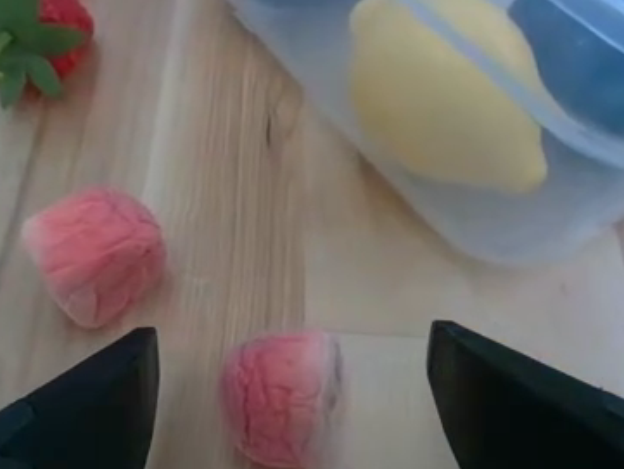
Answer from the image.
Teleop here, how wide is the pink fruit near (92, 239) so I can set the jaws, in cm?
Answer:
2.7 cm
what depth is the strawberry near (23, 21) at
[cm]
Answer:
14.9 cm
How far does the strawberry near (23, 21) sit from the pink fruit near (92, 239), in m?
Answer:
0.070 m
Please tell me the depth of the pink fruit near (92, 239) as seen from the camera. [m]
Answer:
0.120 m
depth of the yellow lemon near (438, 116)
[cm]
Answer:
12.2 cm
